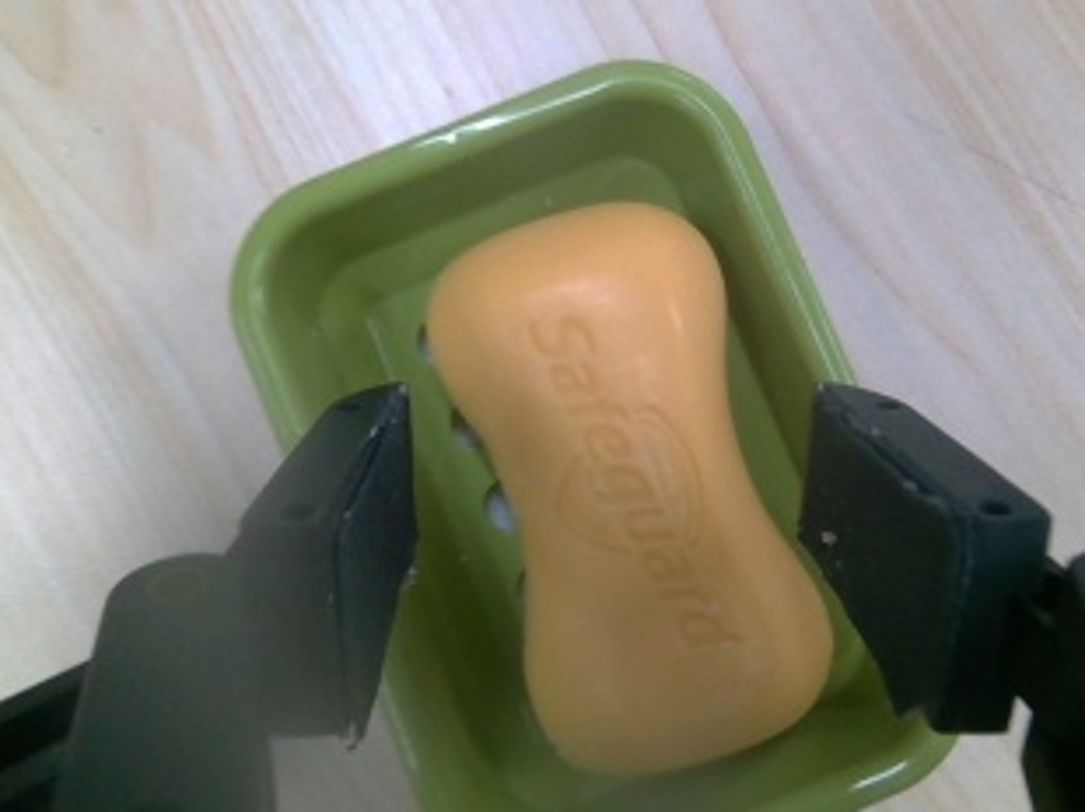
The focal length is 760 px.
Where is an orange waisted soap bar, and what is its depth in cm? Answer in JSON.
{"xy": [677, 621], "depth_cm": 11.4}
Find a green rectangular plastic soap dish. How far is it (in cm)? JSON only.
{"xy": [621, 138], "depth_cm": 14.4}
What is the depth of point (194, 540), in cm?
15.7
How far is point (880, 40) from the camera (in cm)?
16.5
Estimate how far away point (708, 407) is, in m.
0.119
